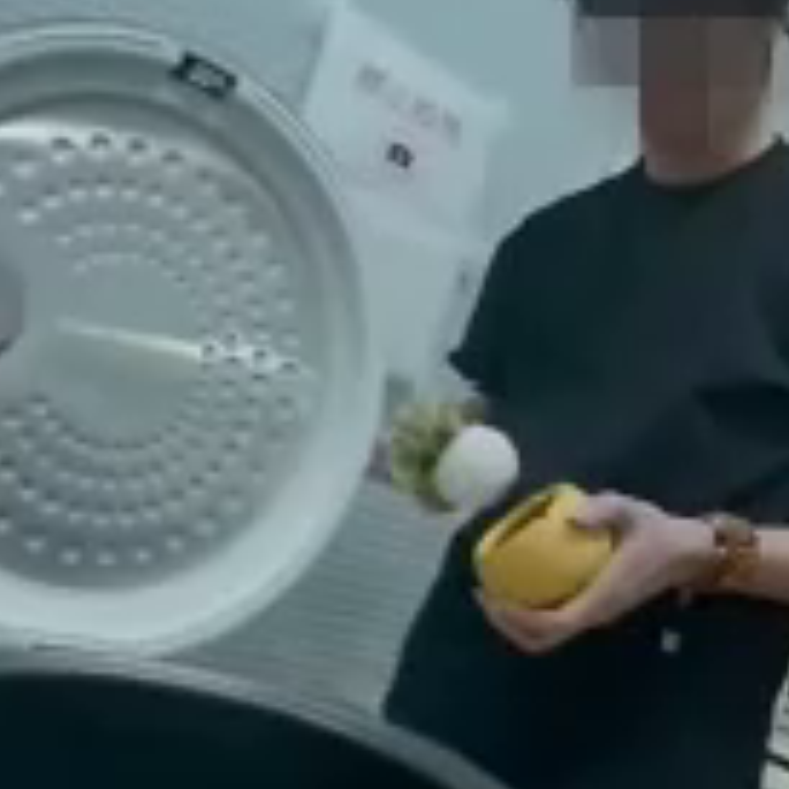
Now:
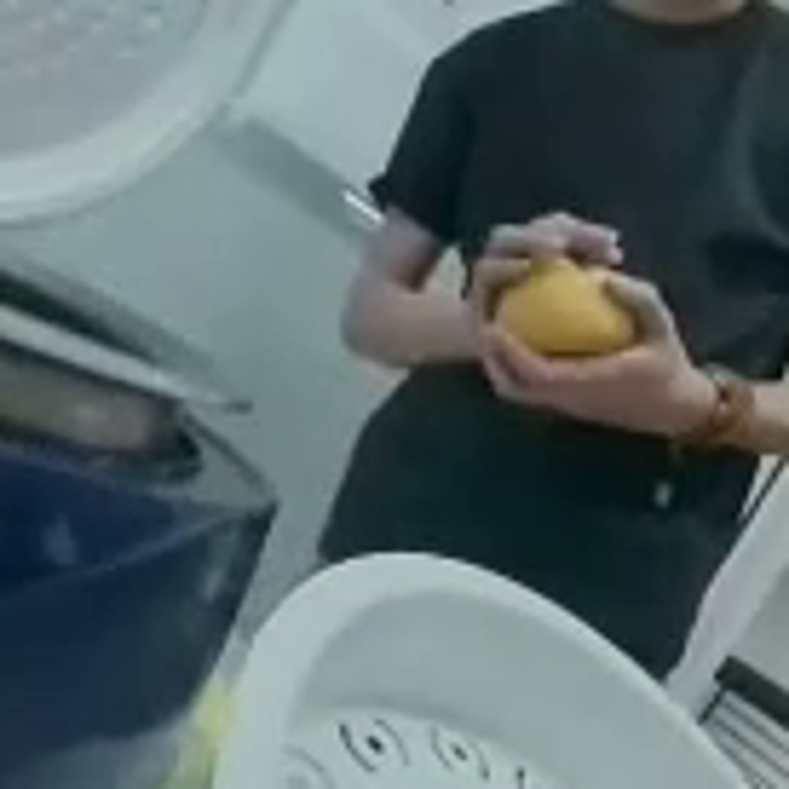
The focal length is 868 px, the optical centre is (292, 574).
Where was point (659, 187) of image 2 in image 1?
[661, 345]
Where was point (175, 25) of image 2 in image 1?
[306, 407]
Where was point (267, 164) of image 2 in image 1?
hidden
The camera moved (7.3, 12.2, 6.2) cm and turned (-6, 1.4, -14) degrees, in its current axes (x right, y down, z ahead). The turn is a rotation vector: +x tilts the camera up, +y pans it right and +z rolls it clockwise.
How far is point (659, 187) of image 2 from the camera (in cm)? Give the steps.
Match in image 1: (661, 345)
Lens distortion: too large to triangulate
Estimated depth ≈ 64.7 cm
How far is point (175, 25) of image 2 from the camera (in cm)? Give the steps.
Match in image 1: (306, 407)
Lens distortion: too large to triangulate
Estimated depth ≈ 34.6 cm
